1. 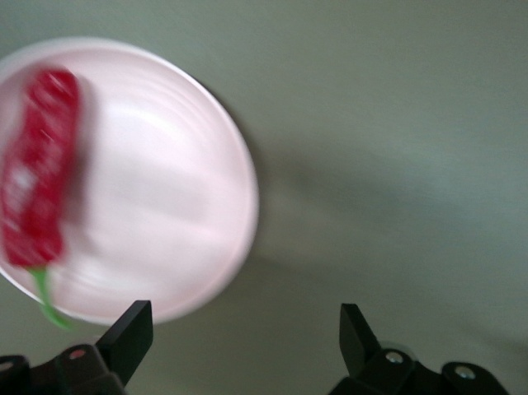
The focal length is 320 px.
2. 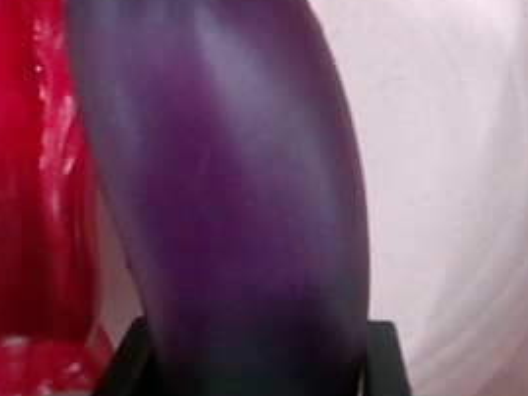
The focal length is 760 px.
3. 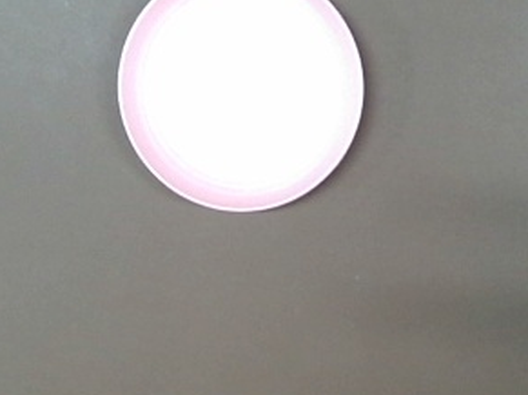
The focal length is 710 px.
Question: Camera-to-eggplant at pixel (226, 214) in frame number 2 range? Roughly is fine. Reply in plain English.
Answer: The range from the camera to the eggplant at pixel (226, 214) in frame number 2 is 11 cm.

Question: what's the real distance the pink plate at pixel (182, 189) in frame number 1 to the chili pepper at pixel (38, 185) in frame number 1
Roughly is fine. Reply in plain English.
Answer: Between the pink plate at pixel (182, 189) in frame number 1 and the chili pepper at pixel (38, 185) in frame number 1, the distance is 9 cm.

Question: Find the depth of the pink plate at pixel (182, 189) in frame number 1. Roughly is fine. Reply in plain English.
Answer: From where the picture was taken, the pink plate at pixel (182, 189) in frame number 1 is about 24 cm away.

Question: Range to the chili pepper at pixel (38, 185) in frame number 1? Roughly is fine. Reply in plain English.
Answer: The range from the camera to the chili pepper at pixel (38, 185) in frame number 1 is 20 cm.

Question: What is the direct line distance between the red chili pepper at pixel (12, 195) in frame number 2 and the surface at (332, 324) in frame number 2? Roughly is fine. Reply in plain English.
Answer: The distance from the red chili pepper at pixel (12, 195) in frame number 2 to the surface at (332, 324) in frame number 2 is 7 cm.

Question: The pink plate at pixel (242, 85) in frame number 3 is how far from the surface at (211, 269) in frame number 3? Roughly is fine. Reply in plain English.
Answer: From the surface at (211, 269) in frame number 3 to the pink plate at pixel (242, 85) in frame number 3 it is 16 cm.

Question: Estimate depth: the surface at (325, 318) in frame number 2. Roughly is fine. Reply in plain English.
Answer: The z-distance from the camera to the surface at (325, 318) in frame number 2 is 13 cm.

